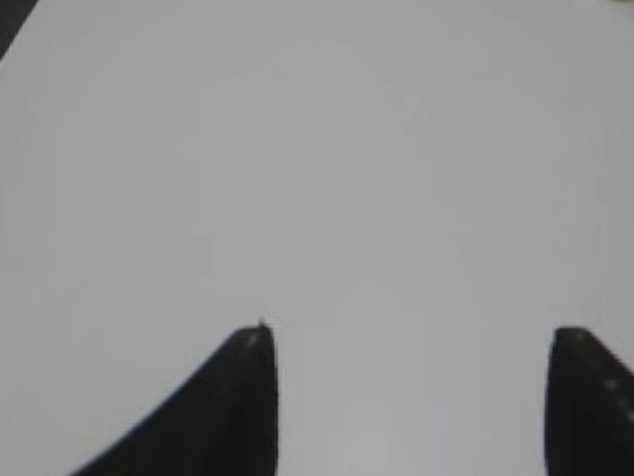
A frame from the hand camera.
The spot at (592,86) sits 0.474m from the camera.
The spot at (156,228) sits 0.446m from the camera.
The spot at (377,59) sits 0.510m from the camera.
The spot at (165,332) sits 0.407m from the camera.
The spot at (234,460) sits 0.098m from the camera.
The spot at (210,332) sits 0.404m from the camera.
